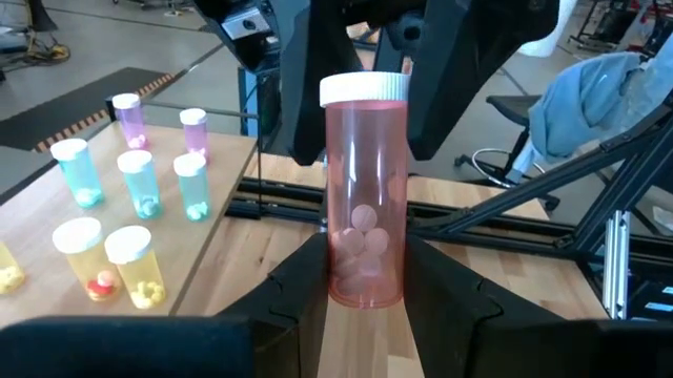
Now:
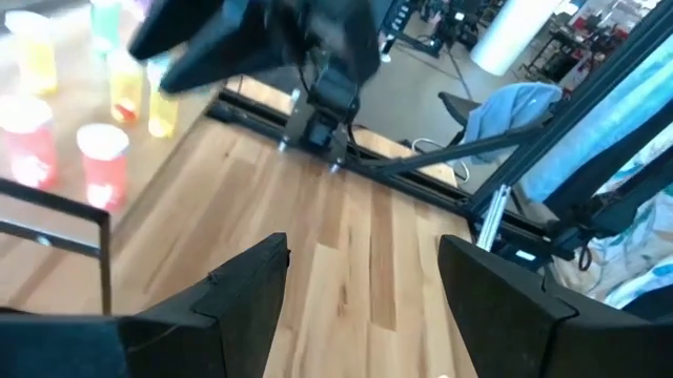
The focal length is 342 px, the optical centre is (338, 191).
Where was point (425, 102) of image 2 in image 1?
[474, 111]
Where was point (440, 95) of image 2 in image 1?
[488, 99]
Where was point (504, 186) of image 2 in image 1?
[619, 212]
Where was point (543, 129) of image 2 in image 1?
[659, 131]
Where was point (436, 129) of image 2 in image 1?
[495, 137]
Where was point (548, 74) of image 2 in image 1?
[604, 37]
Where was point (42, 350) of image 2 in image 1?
on the gripper
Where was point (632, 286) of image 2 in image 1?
out of view
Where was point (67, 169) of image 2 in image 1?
out of view
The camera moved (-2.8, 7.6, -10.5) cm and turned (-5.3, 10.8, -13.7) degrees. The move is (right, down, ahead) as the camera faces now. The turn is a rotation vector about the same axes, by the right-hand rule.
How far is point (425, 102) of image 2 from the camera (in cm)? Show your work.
In image 1: (474, 111)
Lens distortion: small
Without the rotation = (474, 111) rotated by (5.3, -10.8, 13.7) degrees = (424, 109)
Parallax in y = 109 - 102 = 7 px, too small to triangulate
Depth by eye ≈ 324.1 cm
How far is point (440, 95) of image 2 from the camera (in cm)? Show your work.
In image 1: (488, 99)
Lens distortion: small
Without the rotation = (488, 99) rotated by (5.3, -10.8, 13.7) degrees = (439, 101)
Parallax in y = 101 - 95 = 6 px, too small to triangulate
Depth by eye ≈ 219.1 cm
